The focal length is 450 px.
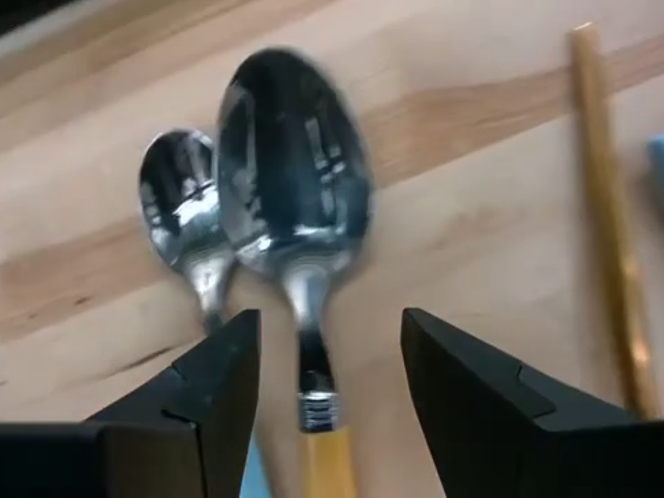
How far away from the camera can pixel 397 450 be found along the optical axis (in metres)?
0.116

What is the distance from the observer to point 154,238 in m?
0.116

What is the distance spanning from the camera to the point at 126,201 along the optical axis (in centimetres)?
12.2

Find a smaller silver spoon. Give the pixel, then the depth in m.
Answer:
[181,194], 0.115 m

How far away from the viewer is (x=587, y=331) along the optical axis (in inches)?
4.64

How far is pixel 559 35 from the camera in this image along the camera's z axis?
12.3cm

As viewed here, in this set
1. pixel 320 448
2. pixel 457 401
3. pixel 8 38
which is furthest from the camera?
pixel 8 38

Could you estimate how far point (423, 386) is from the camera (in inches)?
3.68

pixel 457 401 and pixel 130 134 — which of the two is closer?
pixel 457 401

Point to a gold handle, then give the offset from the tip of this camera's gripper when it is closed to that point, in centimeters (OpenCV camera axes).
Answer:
(609, 208), offset (6.8, -3.0, 0.8)

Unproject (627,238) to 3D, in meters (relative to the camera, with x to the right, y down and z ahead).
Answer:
(0.074, -0.003, 0.118)

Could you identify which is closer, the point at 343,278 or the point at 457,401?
the point at 457,401

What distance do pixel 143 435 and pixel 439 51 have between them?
11.9 centimetres

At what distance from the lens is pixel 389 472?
0.116m

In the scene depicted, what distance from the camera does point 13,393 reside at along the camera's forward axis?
0.118 meters

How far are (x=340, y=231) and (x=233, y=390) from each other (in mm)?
49

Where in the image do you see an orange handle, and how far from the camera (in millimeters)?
[327, 464], 106 millimeters

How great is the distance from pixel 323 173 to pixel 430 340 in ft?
0.152

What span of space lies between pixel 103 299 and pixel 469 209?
0.103 m

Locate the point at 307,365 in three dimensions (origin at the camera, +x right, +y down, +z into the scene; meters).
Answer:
(-0.006, 0.028, 0.108)
